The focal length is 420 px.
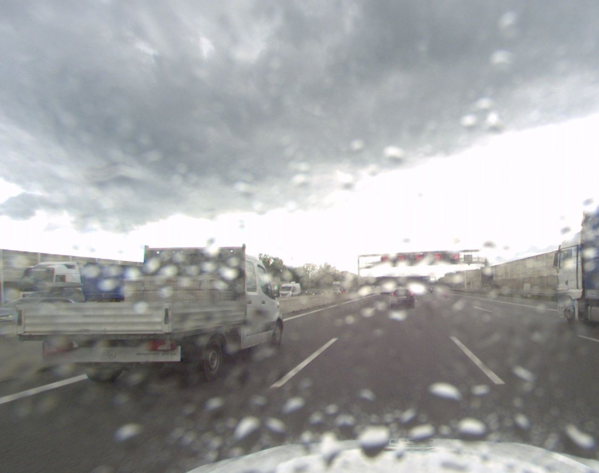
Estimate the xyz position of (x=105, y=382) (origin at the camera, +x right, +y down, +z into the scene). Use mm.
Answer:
(-2054, 1599, 4996)

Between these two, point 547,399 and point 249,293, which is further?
point 249,293

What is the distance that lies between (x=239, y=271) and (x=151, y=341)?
3.32 m

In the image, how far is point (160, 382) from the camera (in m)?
5.76

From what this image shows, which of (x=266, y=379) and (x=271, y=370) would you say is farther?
(x=271, y=370)

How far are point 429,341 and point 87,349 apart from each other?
843cm

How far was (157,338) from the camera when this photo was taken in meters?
5.64

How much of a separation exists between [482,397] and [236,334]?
185 inches

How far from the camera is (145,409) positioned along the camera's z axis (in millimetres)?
5422

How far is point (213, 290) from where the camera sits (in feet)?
24.5

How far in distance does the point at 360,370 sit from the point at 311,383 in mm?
1143

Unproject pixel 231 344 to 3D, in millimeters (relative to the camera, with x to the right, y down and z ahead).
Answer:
(-1195, 1990, 7979)

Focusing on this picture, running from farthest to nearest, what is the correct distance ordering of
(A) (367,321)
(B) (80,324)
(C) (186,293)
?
(A) (367,321)
(C) (186,293)
(B) (80,324)

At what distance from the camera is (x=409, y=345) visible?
1007cm

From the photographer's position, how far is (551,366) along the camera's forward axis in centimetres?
659

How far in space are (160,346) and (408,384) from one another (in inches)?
138

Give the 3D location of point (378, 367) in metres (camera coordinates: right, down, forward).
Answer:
(1.50, 2.44, 7.55)

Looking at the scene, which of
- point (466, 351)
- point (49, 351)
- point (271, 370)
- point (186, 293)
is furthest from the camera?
point (466, 351)

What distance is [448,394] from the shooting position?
5.26 m

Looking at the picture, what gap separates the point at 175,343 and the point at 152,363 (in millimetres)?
634

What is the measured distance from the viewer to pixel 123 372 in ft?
16.8

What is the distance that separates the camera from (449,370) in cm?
692

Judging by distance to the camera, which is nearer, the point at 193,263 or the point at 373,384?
the point at 373,384
